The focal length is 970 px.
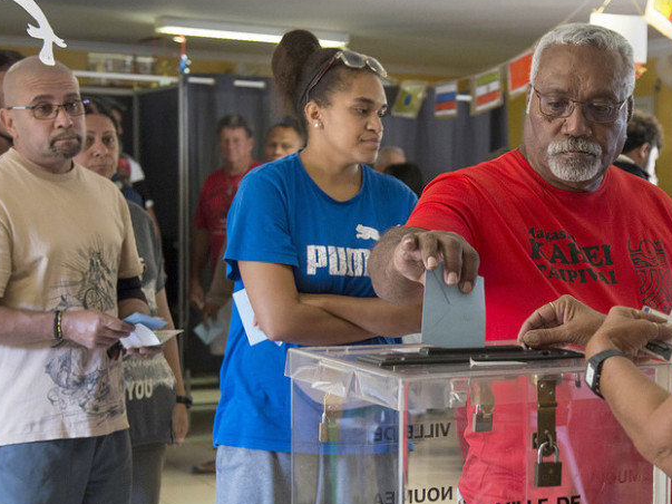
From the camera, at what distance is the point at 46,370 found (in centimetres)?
221

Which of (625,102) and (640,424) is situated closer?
(640,424)

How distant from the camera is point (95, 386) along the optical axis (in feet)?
7.49

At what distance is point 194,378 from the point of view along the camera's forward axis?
7640 millimetres

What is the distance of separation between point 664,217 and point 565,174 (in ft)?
0.89

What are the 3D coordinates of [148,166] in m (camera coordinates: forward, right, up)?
(6.68, -1.28, 0.58)

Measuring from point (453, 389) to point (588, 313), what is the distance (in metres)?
0.31

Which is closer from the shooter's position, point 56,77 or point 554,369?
point 554,369

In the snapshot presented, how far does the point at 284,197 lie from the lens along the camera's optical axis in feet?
6.66

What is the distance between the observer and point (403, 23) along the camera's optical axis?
27.7 feet

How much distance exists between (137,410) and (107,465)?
0.47m

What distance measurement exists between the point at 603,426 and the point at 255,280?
0.91 m

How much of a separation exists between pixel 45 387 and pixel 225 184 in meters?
3.81

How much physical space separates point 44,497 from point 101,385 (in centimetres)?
28

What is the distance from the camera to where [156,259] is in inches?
121

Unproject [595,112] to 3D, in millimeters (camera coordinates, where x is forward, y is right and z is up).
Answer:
(1695, 462, 249)

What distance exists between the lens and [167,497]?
4.76 meters

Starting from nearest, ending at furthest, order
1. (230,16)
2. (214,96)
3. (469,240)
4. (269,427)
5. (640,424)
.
(640,424) < (469,240) < (269,427) < (214,96) < (230,16)

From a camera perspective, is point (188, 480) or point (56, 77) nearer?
point (56, 77)

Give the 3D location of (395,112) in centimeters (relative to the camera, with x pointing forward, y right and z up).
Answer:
(714, 44, 104)

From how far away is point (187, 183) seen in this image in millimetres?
6322

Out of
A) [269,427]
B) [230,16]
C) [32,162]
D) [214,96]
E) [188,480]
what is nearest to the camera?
[269,427]

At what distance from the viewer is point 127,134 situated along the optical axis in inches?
267
